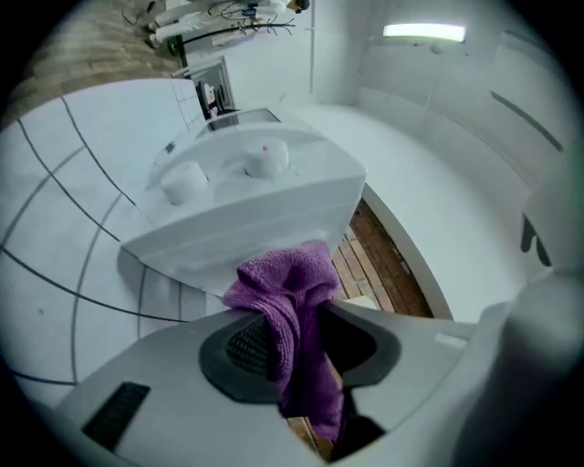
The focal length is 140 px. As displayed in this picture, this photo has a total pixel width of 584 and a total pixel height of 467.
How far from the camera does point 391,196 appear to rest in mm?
597

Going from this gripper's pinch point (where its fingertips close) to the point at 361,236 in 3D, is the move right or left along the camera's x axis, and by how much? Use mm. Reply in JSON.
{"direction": "right", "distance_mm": 322}

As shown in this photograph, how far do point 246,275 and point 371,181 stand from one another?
790 mm

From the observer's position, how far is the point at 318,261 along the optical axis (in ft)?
0.333

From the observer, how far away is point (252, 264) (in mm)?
95

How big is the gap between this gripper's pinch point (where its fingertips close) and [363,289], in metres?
0.506

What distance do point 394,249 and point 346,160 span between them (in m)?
0.663

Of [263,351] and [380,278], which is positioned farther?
[380,278]

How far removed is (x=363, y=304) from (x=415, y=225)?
43.7cm

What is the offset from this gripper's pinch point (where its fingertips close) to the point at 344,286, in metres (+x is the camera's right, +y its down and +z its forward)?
(0.192, 0.163, 0.400)

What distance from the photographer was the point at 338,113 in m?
1.621

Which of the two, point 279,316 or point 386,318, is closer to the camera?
point 386,318

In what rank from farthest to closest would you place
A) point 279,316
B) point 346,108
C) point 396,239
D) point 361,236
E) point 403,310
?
point 346,108 > point 361,236 > point 396,239 > point 403,310 > point 279,316

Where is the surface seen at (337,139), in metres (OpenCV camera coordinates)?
(0.358, -0.781, 0.996)

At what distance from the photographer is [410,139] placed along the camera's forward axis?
118.4cm

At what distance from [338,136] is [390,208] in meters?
0.879

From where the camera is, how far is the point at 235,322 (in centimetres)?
6.7

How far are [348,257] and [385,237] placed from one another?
24.6cm

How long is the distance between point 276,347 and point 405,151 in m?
1.565

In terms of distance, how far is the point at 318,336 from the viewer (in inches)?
3.73

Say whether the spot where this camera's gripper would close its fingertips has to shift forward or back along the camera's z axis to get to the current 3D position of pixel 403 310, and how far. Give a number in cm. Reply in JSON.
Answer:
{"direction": "forward", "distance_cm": 32.4}

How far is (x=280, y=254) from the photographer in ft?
0.331

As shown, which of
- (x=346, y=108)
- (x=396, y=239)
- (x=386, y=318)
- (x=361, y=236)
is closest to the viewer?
(x=386, y=318)

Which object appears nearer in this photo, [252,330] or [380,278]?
[252,330]

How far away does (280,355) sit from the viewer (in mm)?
83

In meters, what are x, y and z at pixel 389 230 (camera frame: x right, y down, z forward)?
(0.449, -0.011, 0.578)

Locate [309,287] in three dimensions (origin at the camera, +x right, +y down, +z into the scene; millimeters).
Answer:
(12, 42, 99)
